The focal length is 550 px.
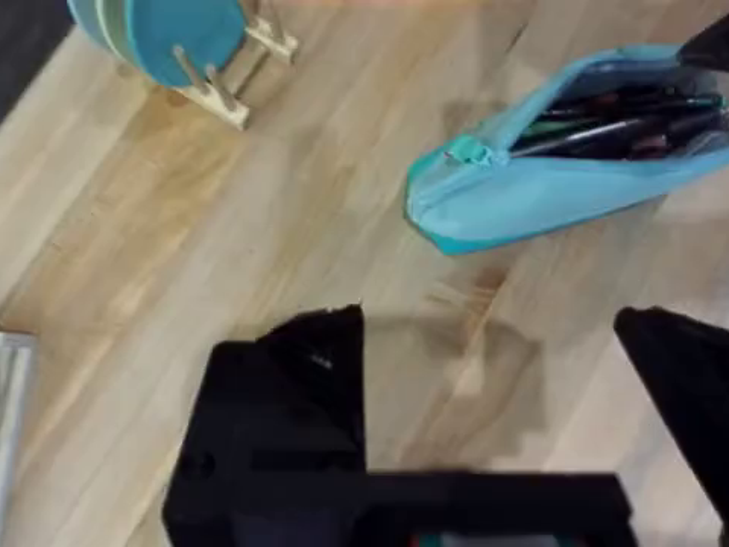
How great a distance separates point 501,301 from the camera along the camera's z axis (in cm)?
42.0

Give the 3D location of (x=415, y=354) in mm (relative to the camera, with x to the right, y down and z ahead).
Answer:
(38, 61, 415)

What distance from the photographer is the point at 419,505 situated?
0.093 metres

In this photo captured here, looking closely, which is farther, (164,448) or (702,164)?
(164,448)

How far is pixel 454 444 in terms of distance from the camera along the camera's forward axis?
0.404m

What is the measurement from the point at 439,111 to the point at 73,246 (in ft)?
1.006

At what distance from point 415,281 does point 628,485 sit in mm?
212

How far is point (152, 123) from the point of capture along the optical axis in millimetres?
446

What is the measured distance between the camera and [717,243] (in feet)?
1.391

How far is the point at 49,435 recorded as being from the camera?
1.348 feet

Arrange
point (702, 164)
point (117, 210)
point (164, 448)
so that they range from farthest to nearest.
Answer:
point (117, 210) → point (164, 448) → point (702, 164)

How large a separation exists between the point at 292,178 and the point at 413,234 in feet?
0.346

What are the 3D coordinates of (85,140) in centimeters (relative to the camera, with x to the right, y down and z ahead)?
(-22.3, -10.6, 44.5)

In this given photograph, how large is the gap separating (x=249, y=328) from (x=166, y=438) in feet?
0.329

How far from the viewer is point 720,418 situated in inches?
5.07

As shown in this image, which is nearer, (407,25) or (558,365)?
(558,365)

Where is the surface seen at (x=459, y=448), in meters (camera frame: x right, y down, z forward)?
(0.069, 0.128, 0.403)

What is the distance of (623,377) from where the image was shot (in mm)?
409

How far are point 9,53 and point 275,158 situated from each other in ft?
4.499

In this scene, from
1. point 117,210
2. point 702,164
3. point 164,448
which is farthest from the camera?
point 117,210

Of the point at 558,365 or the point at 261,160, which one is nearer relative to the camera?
the point at 558,365

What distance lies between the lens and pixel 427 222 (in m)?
0.392

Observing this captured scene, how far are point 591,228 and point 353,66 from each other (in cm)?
22.9
